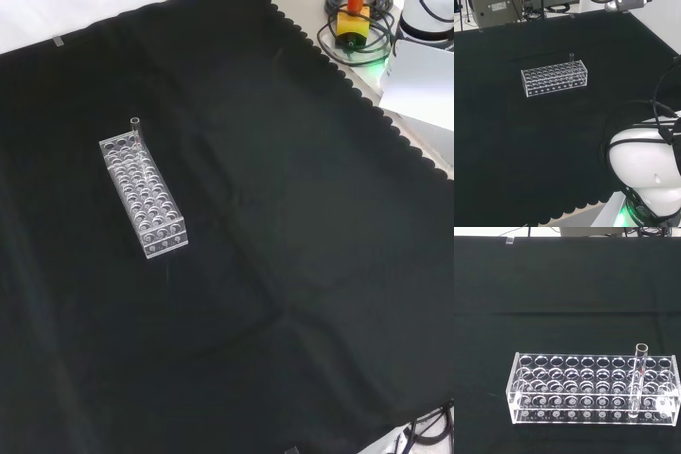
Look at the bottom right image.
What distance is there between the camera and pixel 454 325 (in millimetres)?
789

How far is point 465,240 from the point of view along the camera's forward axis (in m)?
1.047

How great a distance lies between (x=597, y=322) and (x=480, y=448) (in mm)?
336

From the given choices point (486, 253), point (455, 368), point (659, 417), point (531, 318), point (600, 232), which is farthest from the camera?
point (600, 232)

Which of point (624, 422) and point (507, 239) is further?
point (507, 239)

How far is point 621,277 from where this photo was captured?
0.909m

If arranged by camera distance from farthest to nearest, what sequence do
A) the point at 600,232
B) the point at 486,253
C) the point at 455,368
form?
1. the point at 600,232
2. the point at 486,253
3. the point at 455,368

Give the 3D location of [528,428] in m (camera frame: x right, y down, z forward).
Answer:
(-0.058, 0.132, 0.603)

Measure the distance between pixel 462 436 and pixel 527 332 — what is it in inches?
9.63

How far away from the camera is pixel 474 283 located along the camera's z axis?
0.897m

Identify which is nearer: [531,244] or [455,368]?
[455,368]

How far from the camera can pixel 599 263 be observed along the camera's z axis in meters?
0.960

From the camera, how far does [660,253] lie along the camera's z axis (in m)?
0.992

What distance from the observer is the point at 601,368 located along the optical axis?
2.000ft

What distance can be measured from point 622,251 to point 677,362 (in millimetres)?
412

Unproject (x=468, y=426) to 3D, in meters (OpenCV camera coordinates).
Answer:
(-0.147, 0.129, 0.610)

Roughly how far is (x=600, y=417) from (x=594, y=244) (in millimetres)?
567

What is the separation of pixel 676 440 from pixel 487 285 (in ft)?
1.752

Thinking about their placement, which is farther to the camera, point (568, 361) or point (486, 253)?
point (486, 253)

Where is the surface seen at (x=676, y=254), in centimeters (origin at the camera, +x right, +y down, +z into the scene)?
(27.9, -22.2, 98.8)

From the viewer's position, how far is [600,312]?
2.660 feet

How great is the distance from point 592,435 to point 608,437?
0.079 ft

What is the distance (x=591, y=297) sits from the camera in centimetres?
85.2
